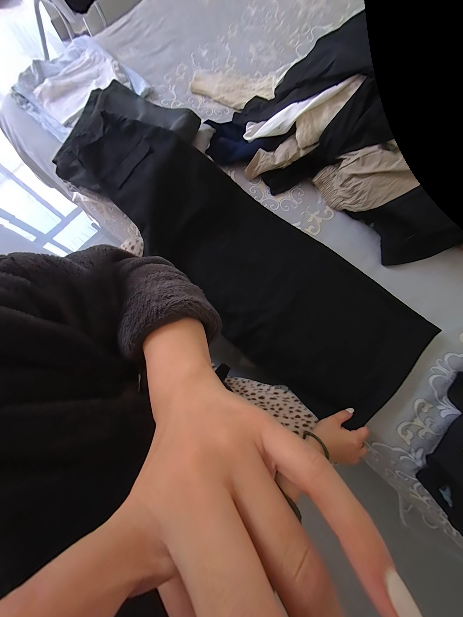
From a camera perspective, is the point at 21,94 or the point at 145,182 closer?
the point at 145,182

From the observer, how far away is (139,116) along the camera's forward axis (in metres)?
0.54

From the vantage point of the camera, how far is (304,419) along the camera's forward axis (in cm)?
46.4

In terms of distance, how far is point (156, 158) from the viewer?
50.3 cm

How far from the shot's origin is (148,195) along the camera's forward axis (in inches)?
19.65

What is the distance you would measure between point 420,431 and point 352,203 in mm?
561

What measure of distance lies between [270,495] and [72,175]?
2.442ft

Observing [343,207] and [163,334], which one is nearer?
[163,334]

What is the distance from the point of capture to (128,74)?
68.4cm

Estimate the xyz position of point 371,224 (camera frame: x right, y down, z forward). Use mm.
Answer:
(397, -237, 572)

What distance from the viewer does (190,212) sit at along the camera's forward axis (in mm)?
523

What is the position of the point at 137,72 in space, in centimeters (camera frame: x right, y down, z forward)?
(-33.4, -84.5, 72.1)

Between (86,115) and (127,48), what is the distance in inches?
18.10

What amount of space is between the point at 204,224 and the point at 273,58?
0.76 meters

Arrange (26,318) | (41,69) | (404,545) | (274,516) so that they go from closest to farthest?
(274,516), (26,318), (41,69), (404,545)

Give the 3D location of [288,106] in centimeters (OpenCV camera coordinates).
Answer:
(14.7, -52.0, 52.0)

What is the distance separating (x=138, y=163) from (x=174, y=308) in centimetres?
50.4

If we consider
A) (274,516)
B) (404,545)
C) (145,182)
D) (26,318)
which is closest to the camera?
(274,516)

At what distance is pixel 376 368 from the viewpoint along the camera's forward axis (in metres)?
0.48

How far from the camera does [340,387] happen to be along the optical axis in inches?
19.14

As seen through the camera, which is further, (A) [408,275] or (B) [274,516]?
(A) [408,275]

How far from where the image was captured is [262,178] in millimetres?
591

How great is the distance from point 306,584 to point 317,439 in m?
0.42
